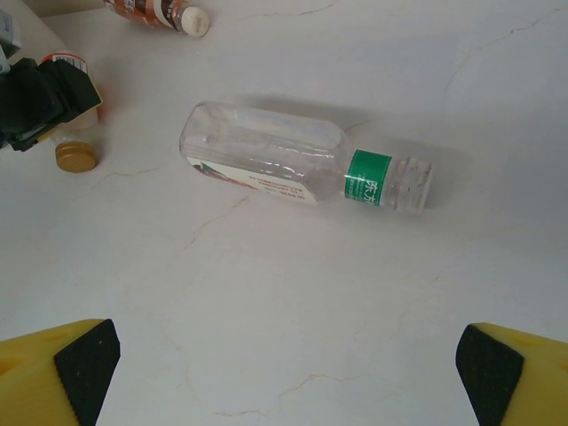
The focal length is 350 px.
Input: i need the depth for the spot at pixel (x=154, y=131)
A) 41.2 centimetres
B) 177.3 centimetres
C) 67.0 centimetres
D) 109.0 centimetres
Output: A
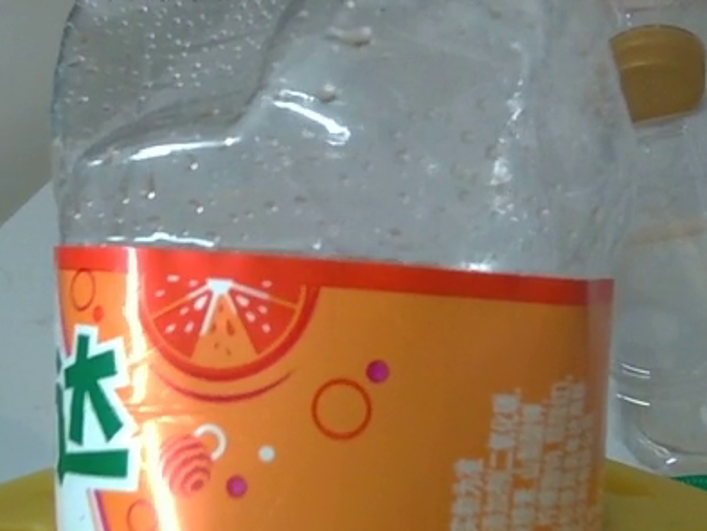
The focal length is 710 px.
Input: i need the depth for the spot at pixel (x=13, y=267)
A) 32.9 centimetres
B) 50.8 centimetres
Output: B
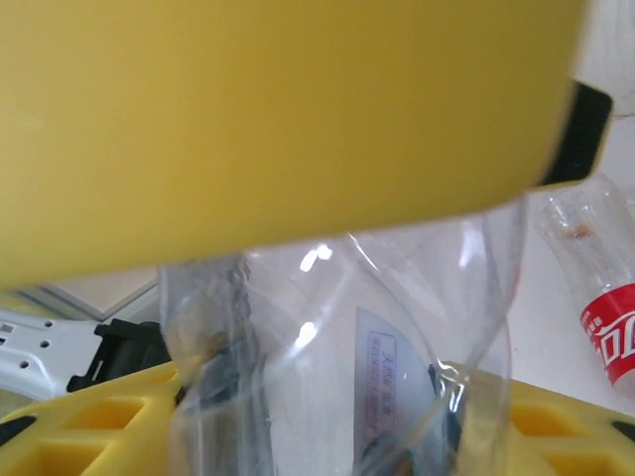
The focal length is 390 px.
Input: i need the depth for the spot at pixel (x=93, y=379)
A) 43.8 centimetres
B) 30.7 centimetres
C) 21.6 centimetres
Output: B
